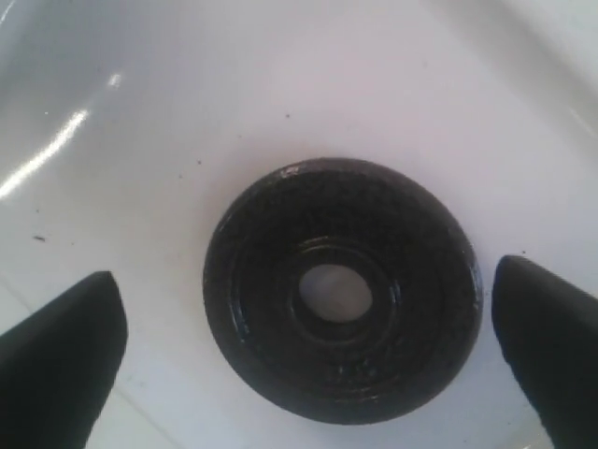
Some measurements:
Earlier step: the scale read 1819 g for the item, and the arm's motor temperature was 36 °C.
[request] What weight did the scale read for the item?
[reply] 1819 g
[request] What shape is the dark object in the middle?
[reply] Round, like a ring
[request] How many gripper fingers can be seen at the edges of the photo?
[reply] Two
[request] Tell me the distance from the camera to the black plate at (340, 369). No need to be exact. Reply in plain English.
[reply] Roughly 150 mm.
[request] How far does the black plate at (340, 369) sit from the spot at (161, 371)? No need to be exact. Reply in plain English.
[reply] approx 72 mm
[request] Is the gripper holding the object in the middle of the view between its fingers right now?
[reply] No, it isn't.
